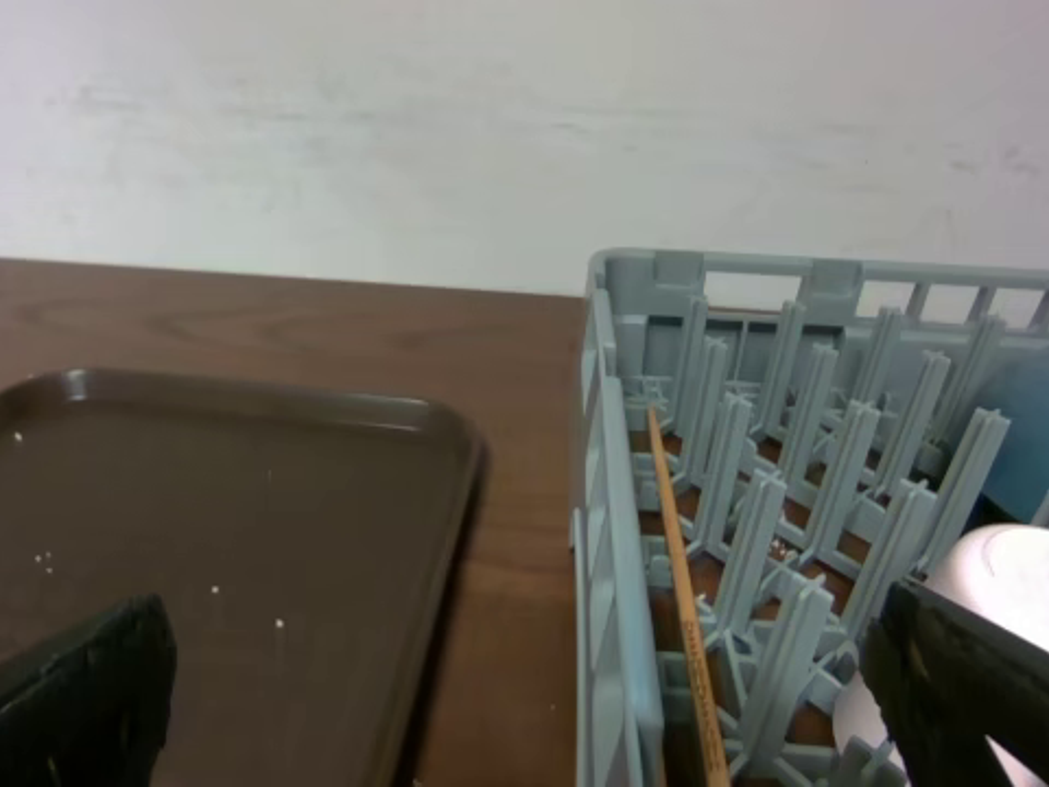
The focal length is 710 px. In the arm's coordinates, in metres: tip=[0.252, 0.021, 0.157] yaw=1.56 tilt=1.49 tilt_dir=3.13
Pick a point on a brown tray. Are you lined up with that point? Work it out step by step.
Brown tray: pixel (261, 501)
Where the gripper would land if lowered vertically: below the image
Offset right in the image: about -0.130 m
Offset up in the image: about 0.231 m
Image right, in the arm's axes = (cos(yaw), sin(yaw)) = (cos(1.56), sin(1.56)) = (0.011, 1.000)
Image up, in the arm's axes = (-sin(yaw), cos(yaw)) = (-1.000, 0.011)
Move = offset right * image right + offset up * image up = -0.130 * (0.011, 1.000) + 0.231 * (-1.000, 0.011) = (-0.232, -0.127) m
Target = tip + move = (0.252, 0.021) + (-0.232, -0.127) = (0.020, -0.106) m
Distance to move = sqrt((-0.232)^2 + (-0.127)^2) = 0.264 m
Lined up (within 0.02 m)? 0.264 >= 0.02, so no
